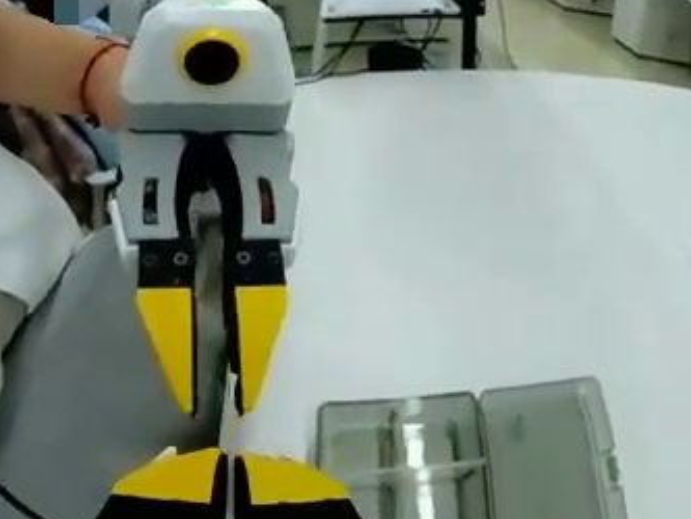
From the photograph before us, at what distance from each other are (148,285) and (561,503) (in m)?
0.311

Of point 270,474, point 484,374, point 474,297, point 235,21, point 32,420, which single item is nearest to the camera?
point 270,474

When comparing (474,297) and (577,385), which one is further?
(474,297)

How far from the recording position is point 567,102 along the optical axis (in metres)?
0.684

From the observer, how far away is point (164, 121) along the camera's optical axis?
0.177 meters

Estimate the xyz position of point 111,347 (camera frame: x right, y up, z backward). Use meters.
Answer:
(-0.159, -0.063, -0.268)

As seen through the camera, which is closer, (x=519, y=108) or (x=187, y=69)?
(x=187, y=69)

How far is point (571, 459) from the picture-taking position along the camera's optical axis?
11.02 inches

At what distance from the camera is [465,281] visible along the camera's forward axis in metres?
0.427

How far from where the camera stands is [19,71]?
0.709ft

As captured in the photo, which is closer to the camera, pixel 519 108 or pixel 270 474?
pixel 270 474

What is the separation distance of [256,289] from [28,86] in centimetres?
22.3

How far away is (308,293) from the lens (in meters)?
0.421

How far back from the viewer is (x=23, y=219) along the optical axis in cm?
21.5

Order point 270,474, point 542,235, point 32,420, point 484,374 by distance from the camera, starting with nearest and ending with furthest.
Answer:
point 270,474 → point 32,420 → point 484,374 → point 542,235

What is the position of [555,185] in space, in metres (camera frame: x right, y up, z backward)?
(0.281, 0.092, -0.527)

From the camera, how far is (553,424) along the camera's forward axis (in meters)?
0.299

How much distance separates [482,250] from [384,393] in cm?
19.4

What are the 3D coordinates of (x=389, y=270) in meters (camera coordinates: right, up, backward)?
(0.044, -0.011, -0.438)

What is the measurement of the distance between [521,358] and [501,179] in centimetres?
25.2

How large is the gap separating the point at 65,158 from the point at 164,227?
3.109ft

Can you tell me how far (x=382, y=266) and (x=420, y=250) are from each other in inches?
1.85

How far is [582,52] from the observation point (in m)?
2.761
